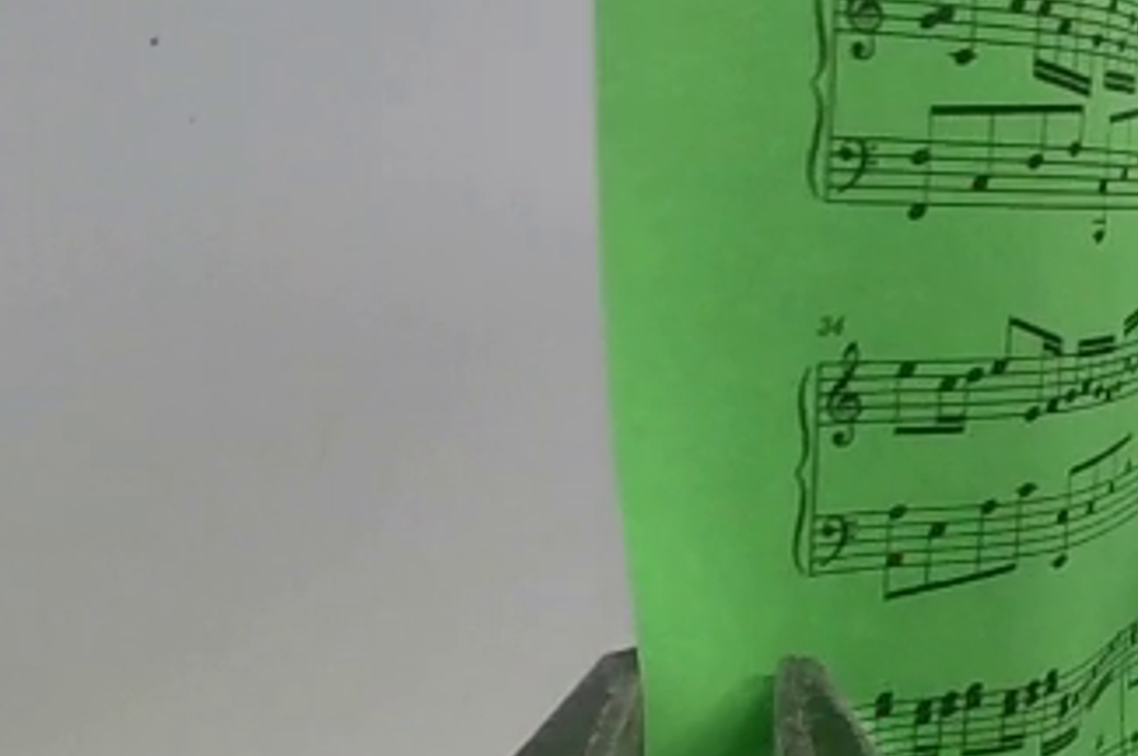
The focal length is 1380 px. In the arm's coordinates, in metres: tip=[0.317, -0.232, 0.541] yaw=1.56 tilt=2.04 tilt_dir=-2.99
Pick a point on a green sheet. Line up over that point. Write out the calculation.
Green sheet: pixel (968, 435)
Going straight down, the gripper lands at: (712, 687)
Gap right in the picture: about 0.021 m
Gap up in the picture: about 0.018 m
Picture right, in the arm's axes = (cos(yaw), sin(yaw)) = (cos(1.56), sin(1.56)) = (0.011, 1.000)
Picture up, in the arm's axes = (-sin(yaw), cos(yaw)) = (-1.000, 0.011)
Move = gap right * picture right + gap up * picture up = 0.021 * (0.011, 1.000) + 0.018 * (-1.000, 0.011) = (-0.018, 0.021) m
Goal = tip + move = (0.317, -0.232) + (-0.018, 0.021) = (0.299, -0.211) m
Length of the move = sqrt((-0.018)^2 + 0.021^2) = 0.028 m
Lined up to begin with (within 0.02 m)? 0.028 >= 0.02, so no
